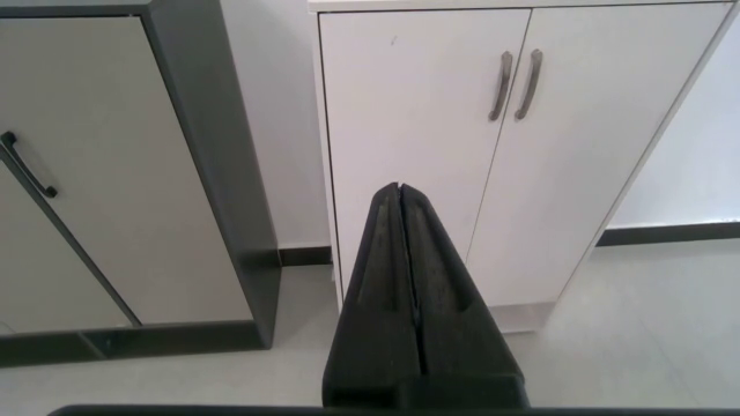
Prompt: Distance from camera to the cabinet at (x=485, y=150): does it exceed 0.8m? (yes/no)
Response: No.

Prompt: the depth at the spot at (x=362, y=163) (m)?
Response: 0.538

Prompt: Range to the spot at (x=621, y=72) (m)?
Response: 0.475

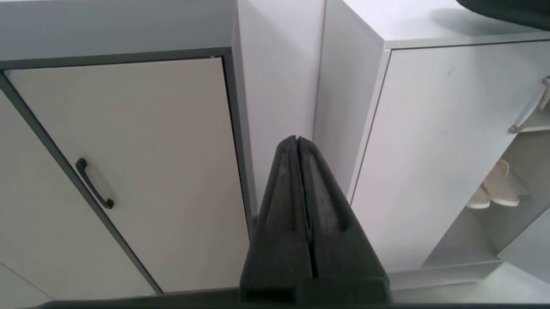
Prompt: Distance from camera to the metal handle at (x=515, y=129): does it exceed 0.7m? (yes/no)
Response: No.

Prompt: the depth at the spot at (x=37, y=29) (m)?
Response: 0.334

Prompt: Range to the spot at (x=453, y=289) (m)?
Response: 0.813

